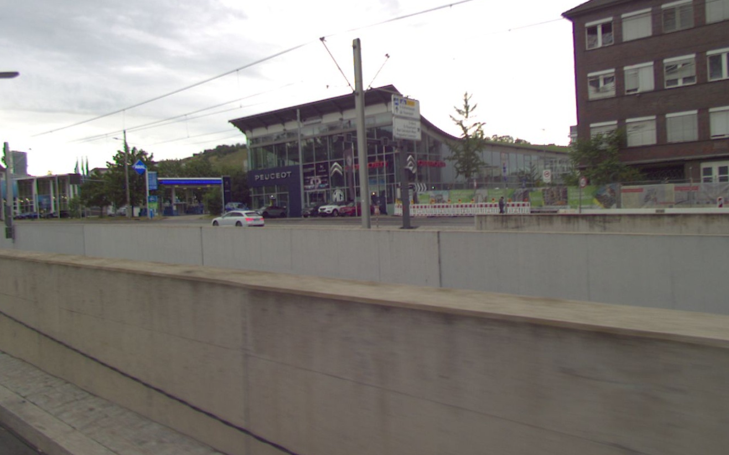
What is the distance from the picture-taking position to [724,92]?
36.6 metres

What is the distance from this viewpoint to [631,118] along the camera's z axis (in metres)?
40.6

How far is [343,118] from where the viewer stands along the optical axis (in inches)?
2296

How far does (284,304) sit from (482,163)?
143 feet

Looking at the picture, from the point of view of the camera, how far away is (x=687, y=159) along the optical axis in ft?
125

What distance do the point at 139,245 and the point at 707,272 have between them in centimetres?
2045

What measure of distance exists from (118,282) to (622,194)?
32.4 m

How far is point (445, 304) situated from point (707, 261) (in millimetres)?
5533

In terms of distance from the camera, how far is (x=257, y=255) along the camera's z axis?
1792 cm

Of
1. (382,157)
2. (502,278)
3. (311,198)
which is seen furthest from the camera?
(311,198)

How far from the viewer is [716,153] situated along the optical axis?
1465 inches

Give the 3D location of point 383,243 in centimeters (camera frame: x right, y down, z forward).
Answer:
(51, 40, 1434)

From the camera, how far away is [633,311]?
34.3ft

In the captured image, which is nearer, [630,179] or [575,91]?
[630,179]

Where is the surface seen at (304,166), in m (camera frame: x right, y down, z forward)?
(-6.81, -6.78, 62.43)

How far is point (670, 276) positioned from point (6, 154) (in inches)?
2054

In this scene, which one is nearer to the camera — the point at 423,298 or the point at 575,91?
the point at 423,298

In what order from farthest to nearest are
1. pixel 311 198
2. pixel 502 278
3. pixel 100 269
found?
pixel 311 198 > pixel 100 269 > pixel 502 278

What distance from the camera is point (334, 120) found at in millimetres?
59243

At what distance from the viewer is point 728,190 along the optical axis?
113ft

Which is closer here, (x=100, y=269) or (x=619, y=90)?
(x=100, y=269)

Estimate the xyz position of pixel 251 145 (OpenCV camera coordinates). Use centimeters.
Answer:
(-1418, -1000, 6862)

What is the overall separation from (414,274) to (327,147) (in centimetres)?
4761
